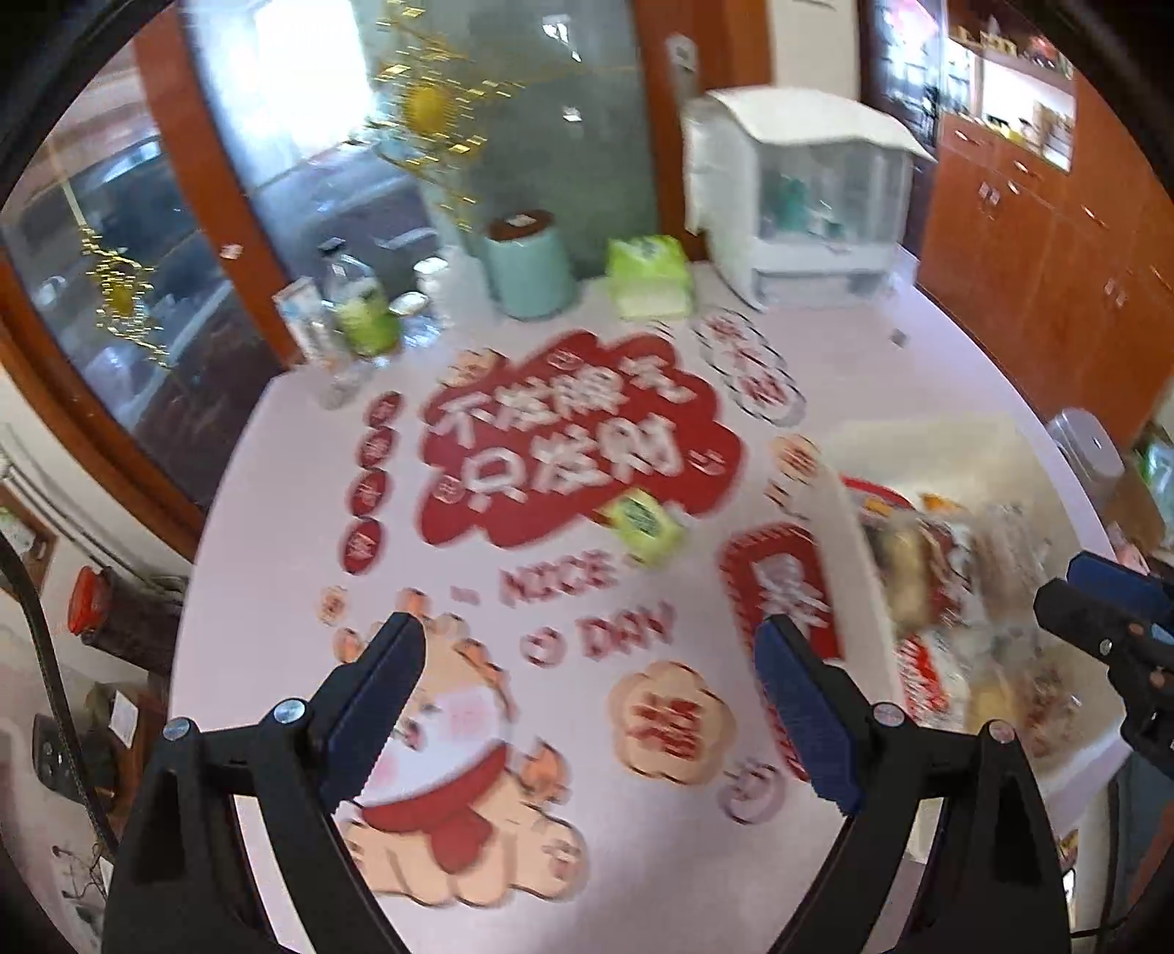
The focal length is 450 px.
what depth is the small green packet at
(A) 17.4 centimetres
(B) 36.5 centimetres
B
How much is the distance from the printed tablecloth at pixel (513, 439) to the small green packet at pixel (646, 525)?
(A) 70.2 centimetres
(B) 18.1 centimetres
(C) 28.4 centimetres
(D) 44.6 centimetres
B
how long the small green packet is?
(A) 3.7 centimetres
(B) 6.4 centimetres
B
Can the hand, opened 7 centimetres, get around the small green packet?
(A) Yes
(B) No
A
